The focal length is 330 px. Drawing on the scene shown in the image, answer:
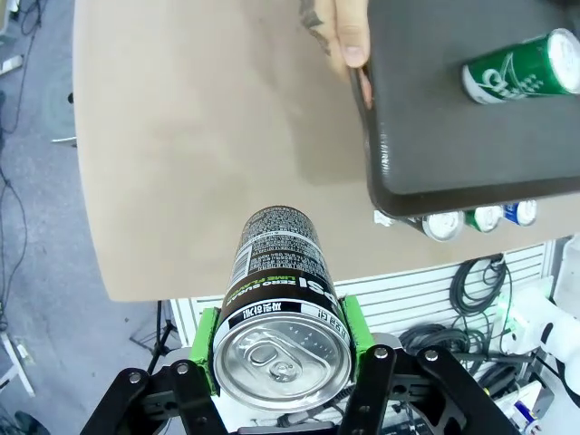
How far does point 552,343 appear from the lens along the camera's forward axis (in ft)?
1.911

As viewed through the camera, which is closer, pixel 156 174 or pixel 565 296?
pixel 156 174

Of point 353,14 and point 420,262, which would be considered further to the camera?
point 420,262

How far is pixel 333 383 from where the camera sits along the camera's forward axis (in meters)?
0.116

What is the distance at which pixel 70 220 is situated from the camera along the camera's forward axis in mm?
1320

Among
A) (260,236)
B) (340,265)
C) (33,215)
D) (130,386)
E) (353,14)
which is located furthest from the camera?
(33,215)

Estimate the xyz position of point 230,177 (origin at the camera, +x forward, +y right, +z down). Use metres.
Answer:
(0.484, -0.086, -0.064)

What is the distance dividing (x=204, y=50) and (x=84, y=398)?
2140mm

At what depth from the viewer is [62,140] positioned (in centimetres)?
83.4

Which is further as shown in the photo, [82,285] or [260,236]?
[82,285]

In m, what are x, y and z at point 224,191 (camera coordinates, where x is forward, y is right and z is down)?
(0.489, -0.096, -0.043)

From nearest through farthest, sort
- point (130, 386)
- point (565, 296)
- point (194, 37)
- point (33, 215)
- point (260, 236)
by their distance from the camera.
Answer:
point (130, 386)
point (260, 236)
point (194, 37)
point (33, 215)
point (565, 296)

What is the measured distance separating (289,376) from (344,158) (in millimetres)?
414

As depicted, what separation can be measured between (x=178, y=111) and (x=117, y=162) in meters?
0.127

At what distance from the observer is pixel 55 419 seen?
1.616 meters

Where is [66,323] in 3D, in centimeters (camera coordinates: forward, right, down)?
(144.9, -120.8, 56.6)

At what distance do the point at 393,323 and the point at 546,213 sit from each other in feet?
1.452

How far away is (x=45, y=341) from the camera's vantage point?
1465 millimetres

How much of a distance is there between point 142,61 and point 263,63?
0.187m

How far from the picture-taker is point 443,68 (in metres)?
0.292

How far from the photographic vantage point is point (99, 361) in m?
1.521

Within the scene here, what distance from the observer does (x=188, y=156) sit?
47.1 cm

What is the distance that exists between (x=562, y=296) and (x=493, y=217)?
189.3 cm
